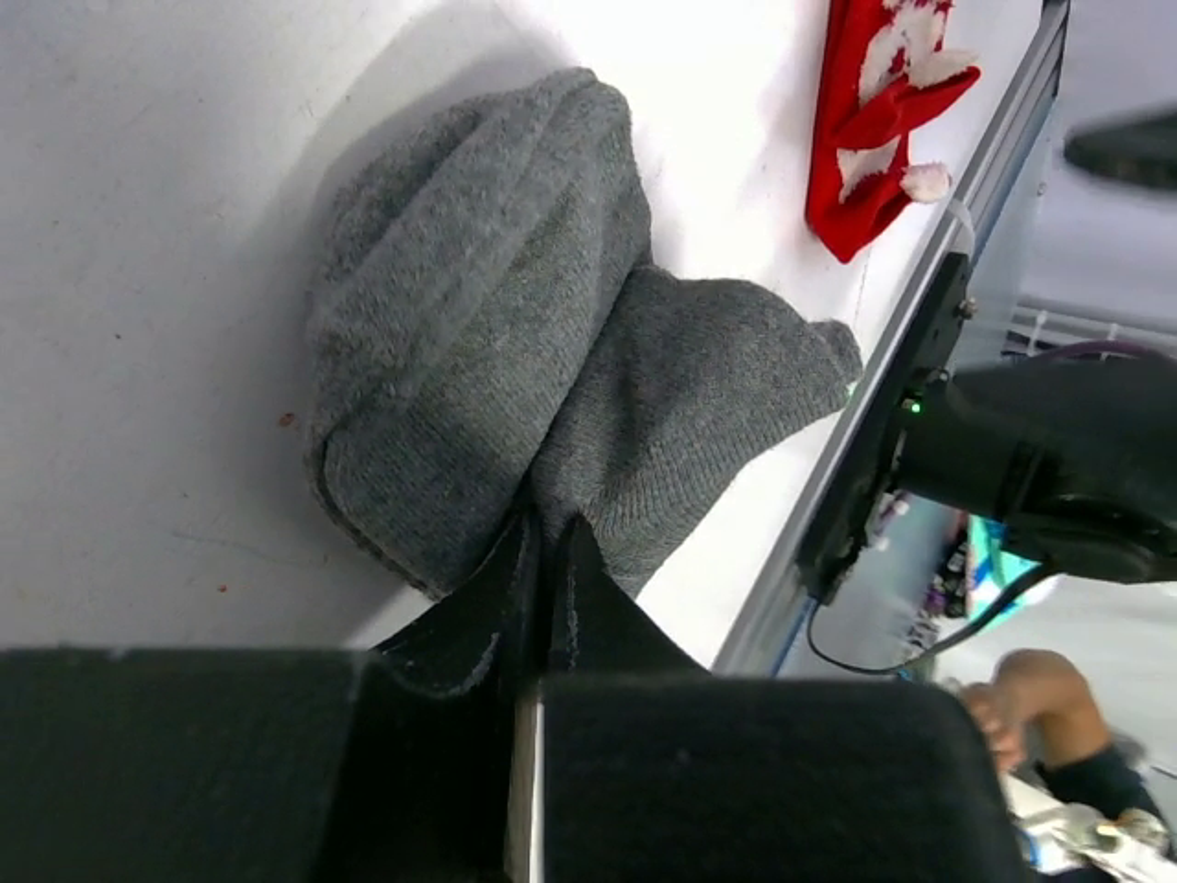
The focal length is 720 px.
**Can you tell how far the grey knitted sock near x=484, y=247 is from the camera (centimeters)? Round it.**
Its depth is about 11 centimeters.

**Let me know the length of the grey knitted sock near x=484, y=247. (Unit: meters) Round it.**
Approximately 0.08 meters.

